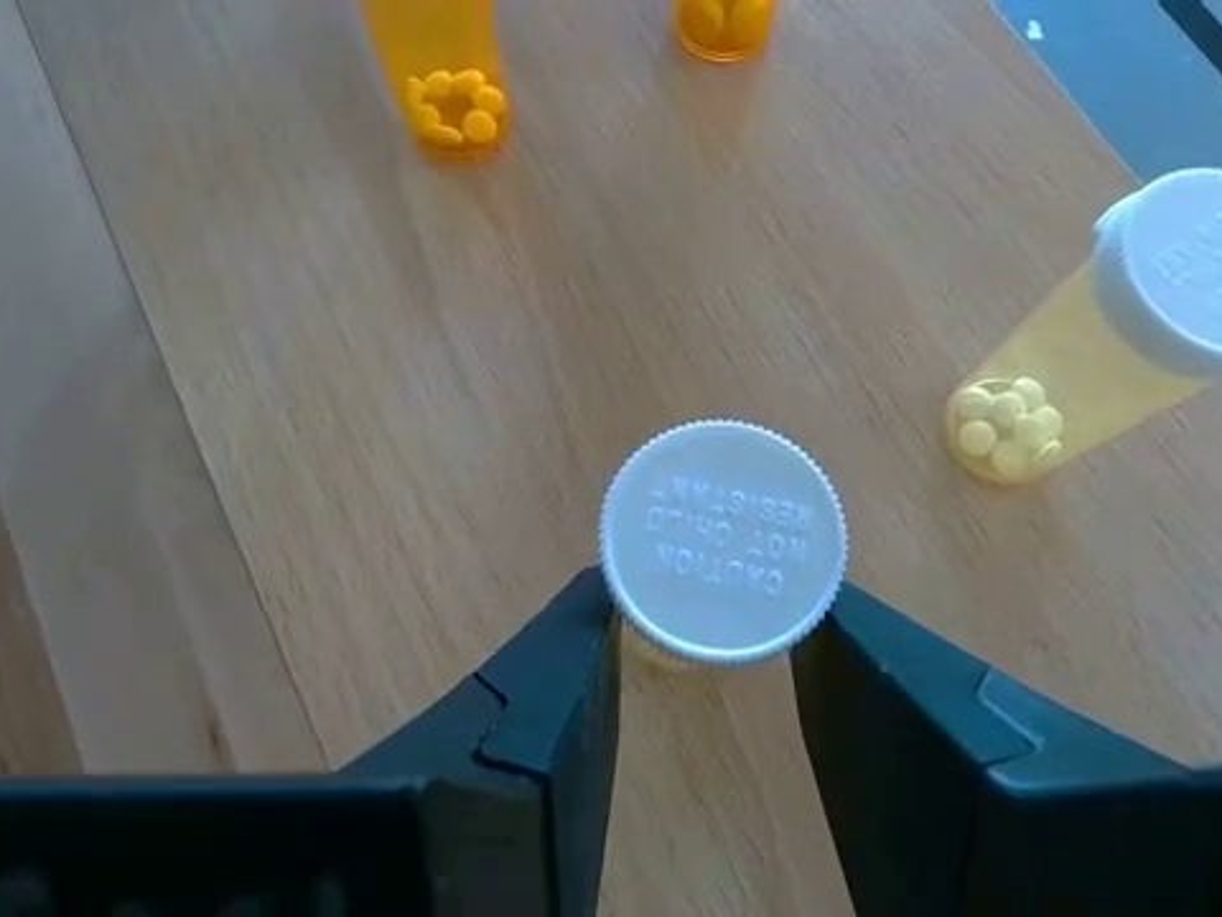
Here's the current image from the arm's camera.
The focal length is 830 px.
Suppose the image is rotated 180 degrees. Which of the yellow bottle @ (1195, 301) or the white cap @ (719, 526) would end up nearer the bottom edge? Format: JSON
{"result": "the yellow bottle"}
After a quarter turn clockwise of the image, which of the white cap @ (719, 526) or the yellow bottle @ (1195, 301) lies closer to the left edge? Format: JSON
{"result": "the white cap"}
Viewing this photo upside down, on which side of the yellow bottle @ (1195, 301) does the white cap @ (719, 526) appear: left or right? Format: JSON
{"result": "right"}
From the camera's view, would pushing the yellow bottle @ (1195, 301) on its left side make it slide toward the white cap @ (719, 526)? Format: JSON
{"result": "no"}
